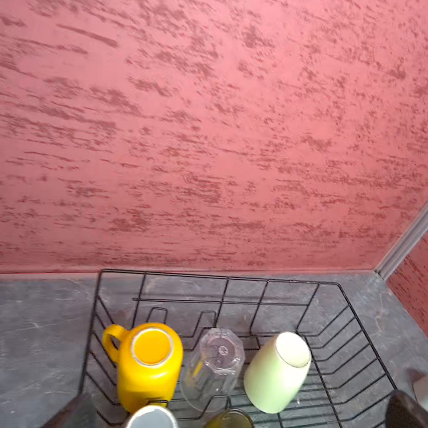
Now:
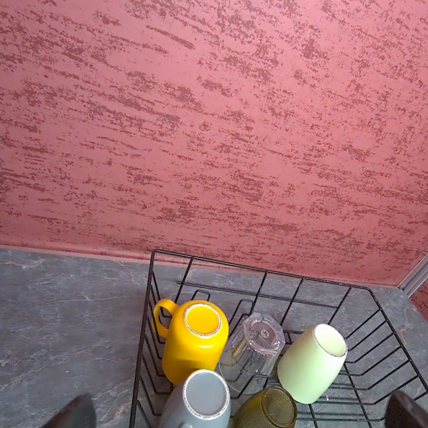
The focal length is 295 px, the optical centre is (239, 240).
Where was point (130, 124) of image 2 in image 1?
[60, 135]
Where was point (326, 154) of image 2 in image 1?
[284, 148]
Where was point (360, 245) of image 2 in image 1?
[332, 235]
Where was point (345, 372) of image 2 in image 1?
[316, 371]
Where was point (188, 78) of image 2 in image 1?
[117, 79]
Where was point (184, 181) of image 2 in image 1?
[132, 189]
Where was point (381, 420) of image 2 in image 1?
[353, 419]
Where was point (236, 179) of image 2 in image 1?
[190, 183]
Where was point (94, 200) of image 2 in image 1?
[34, 218]
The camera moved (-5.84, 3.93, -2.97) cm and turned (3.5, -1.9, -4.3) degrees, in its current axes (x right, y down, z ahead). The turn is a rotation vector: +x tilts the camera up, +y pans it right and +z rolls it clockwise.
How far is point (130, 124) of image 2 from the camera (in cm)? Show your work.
Match in image 1: (60, 135)
Lens distortion: small, but non-square pixels can throw off triangulation
Depth ~ 46.1 cm
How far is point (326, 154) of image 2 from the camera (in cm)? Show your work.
Match in image 1: (284, 148)
Lens distortion: small, but non-square pixels can throw off triangulation
Depth ~ 57.5 cm
